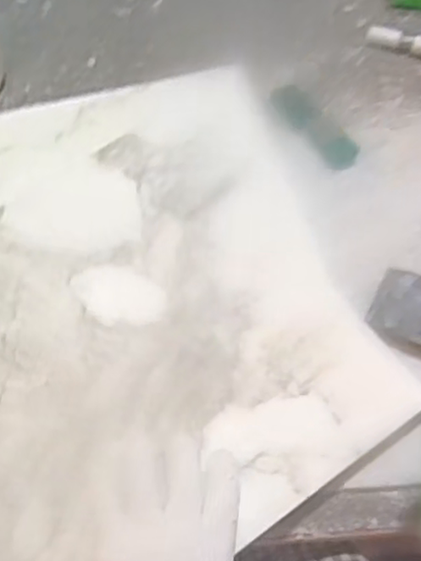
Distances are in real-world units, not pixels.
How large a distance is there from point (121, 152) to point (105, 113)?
0.175 ft

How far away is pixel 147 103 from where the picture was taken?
0.57 meters

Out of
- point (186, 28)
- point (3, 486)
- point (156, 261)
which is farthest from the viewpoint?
point (186, 28)

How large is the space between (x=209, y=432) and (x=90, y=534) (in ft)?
0.32

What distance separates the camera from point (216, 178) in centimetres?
51.5

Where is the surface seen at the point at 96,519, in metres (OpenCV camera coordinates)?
(-0.069, 0.143, 0.367)

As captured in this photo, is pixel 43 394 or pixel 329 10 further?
pixel 329 10

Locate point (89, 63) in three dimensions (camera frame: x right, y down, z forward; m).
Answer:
(-0.107, -0.182, 0.628)

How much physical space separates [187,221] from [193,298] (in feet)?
0.21

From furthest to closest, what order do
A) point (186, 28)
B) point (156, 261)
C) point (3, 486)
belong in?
1. point (186, 28)
2. point (156, 261)
3. point (3, 486)

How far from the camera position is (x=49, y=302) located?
1.496 feet

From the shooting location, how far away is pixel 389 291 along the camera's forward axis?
474 mm

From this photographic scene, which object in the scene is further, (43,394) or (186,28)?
(186,28)

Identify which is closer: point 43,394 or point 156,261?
point 43,394

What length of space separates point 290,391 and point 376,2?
41.1cm

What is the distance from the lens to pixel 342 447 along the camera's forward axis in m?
0.41

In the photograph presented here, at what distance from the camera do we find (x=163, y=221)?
1.615 feet

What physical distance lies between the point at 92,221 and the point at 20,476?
0.19 meters

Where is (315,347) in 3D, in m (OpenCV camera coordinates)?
(0.072, 0.048, 0.442)

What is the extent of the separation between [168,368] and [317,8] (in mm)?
406

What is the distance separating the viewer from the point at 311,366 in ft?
1.43

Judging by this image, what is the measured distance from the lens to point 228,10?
2.168 ft

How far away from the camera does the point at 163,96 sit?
573 millimetres
